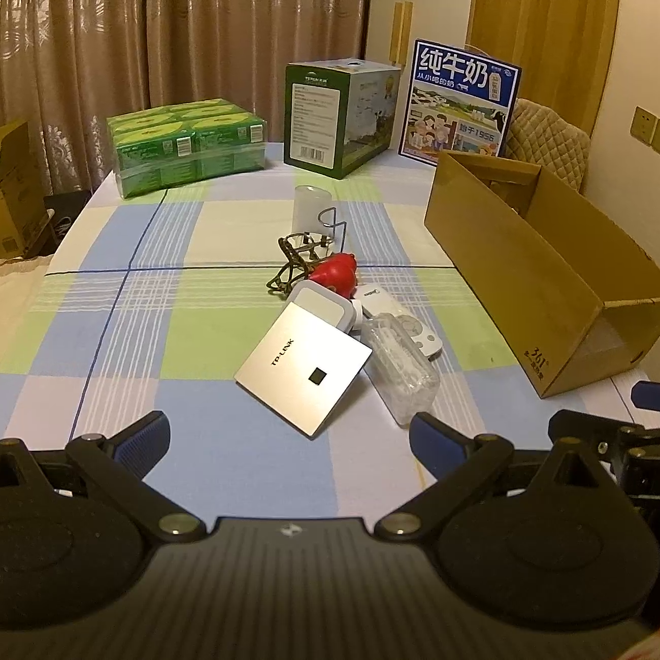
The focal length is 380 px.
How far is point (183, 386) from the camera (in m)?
0.33
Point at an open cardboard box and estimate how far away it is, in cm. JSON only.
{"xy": [550, 285], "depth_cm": 30.4}
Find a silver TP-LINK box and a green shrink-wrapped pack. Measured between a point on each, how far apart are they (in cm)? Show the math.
Silver TP-LINK box: at (303, 367), depth ~ 31.8 cm
Green shrink-wrapped pack: at (189, 145), depth ~ 56.8 cm
Gap in the image plane ~ 37.8 cm
Depth gap = 56.8 - 31.8 = 25.0 cm
Straight-line distance = sqrt(gap in the image plane**2 + depth gap**2) = sqrt(37.8**2 + 25.0**2) = 45.3 cm
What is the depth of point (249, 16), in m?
1.13
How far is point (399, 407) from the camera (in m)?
0.30
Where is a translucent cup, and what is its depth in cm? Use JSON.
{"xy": [312, 209], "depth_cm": 46.6}
